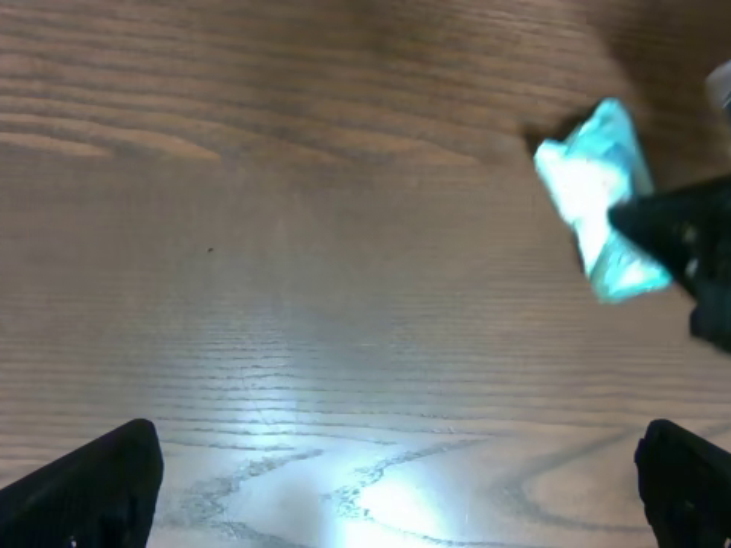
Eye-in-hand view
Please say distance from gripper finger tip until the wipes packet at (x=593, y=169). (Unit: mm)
roughly 270 millimetres

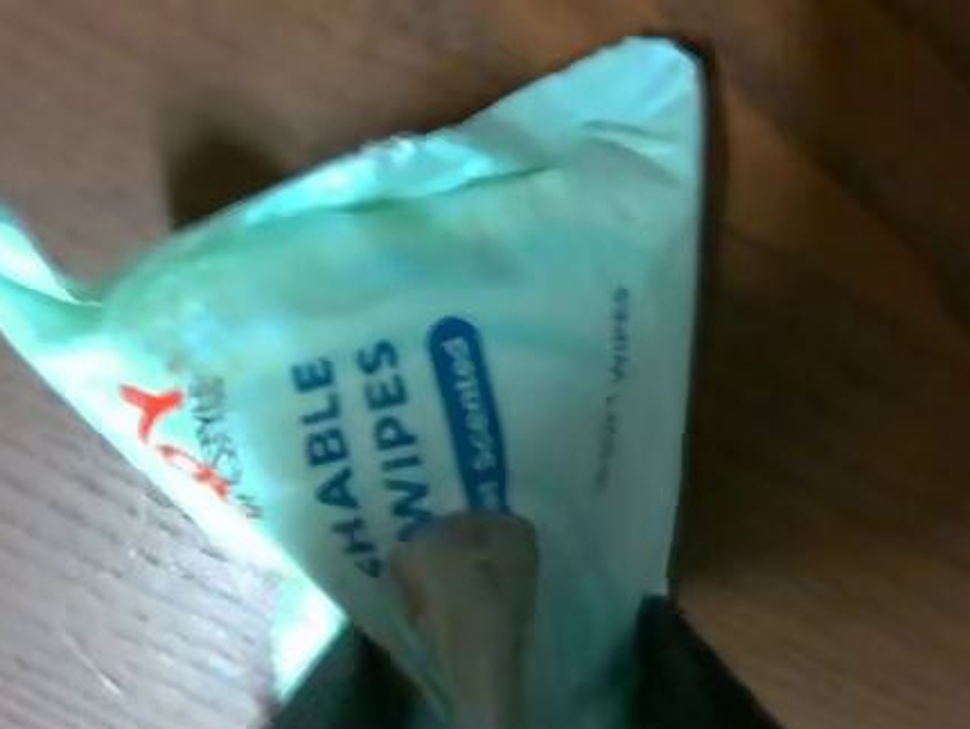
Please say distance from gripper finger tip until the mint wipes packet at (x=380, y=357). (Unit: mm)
roughly 48 millimetres

